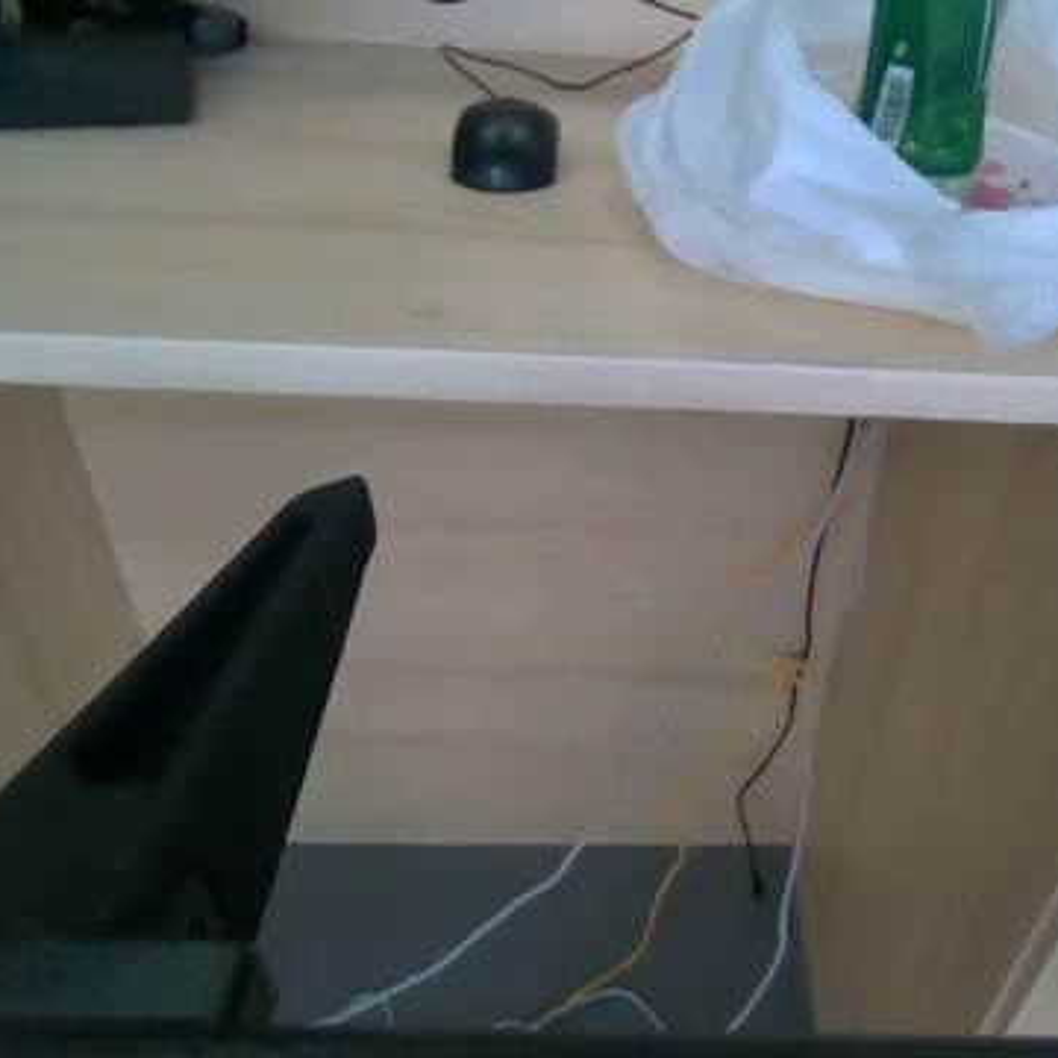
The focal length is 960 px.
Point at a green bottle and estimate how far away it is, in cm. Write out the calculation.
Location: (930, 42)
Edges: (864, 85), (987, 99)
Size in the image = sqrt((987 - 864)^2 + (99 - 85)^2) = 124 px
Real size: about 5.6 cm
Distance = focal length * real size / size in the image = 960 * 5.6 / 124 = 43.4 cm
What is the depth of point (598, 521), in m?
0.893
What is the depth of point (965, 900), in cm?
65.6
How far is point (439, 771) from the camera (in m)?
1.124
